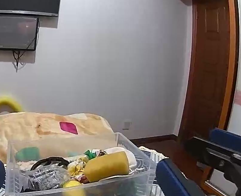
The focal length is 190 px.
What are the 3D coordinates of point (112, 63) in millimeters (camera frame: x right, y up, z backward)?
(-67, 339, -1811)

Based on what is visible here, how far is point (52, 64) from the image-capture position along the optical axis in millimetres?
1505

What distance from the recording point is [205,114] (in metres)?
2.066

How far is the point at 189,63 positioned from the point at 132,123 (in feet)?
3.619

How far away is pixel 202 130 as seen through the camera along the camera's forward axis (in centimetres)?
208.3

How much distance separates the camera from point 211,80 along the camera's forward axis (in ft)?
6.556

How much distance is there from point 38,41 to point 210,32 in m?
1.921

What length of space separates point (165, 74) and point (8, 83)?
1707 millimetres

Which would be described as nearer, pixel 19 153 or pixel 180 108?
pixel 19 153

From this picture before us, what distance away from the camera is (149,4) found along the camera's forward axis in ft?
6.227

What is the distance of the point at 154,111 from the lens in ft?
7.375

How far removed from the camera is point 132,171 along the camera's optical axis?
28.6 centimetres

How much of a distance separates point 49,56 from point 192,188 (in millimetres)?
1585

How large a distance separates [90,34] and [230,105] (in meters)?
1.334

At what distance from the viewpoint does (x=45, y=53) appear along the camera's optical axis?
1.454 metres

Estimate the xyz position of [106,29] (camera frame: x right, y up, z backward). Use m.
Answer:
(-0.114, 0.659, -1.699)

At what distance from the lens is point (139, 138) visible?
87.67 inches

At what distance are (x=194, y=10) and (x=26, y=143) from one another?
100.03 inches

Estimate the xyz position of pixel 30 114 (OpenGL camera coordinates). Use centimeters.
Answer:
(-43.6, -7.9, -83.0)

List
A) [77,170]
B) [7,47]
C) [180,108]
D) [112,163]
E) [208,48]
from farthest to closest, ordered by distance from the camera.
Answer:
[180,108], [208,48], [7,47], [77,170], [112,163]

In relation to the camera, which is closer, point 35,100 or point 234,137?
point 234,137

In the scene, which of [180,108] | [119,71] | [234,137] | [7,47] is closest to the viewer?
[234,137]
